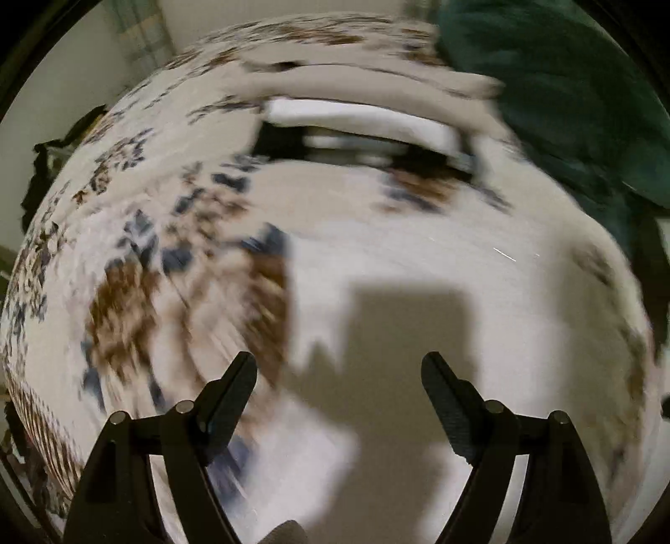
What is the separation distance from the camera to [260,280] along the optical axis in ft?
0.859

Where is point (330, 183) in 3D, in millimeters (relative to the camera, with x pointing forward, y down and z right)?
(311, -132, -8)

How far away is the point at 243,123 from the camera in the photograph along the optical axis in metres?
0.358

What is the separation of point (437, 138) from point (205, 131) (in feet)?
1.257

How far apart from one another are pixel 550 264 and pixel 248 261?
1.314 ft

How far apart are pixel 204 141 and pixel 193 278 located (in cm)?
26.0

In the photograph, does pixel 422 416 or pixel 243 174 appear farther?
pixel 243 174

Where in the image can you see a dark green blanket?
(565, 103)

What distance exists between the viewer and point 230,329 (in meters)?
0.242

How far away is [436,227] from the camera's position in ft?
0.950

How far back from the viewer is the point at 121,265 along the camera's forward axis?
0.264 meters

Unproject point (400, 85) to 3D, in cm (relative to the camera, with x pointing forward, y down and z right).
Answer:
(20.6, -21.4, 6.8)

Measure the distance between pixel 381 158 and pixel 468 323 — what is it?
23.2 centimetres

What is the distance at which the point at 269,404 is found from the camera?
215 mm

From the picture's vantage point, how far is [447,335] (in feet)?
0.793

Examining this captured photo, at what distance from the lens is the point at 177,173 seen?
1.047 feet

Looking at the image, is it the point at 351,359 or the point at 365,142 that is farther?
the point at 365,142

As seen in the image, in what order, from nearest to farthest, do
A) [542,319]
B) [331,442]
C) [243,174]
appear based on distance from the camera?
1. [331,442]
2. [542,319]
3. [243,174]
